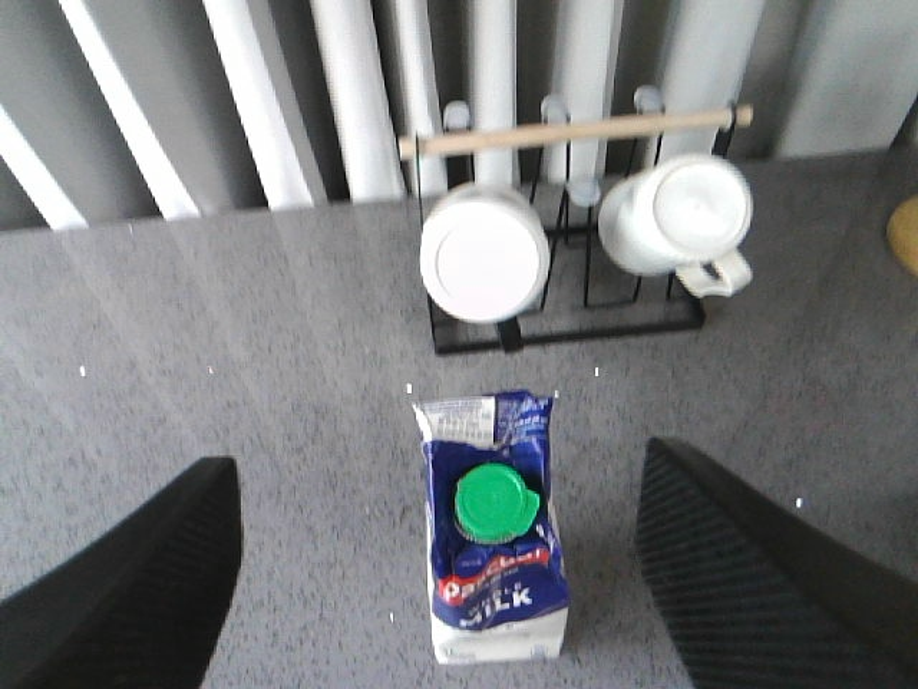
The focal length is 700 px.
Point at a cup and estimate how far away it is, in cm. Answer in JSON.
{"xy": [677, 216], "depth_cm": 48.6}
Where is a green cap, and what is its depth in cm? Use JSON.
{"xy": [495, 505], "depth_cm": 30.3}
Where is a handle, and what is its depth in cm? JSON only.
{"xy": [735, 273], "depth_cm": 49.6}
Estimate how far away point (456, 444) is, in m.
0.32
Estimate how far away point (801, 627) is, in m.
0.07
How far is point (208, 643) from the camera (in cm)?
9.4
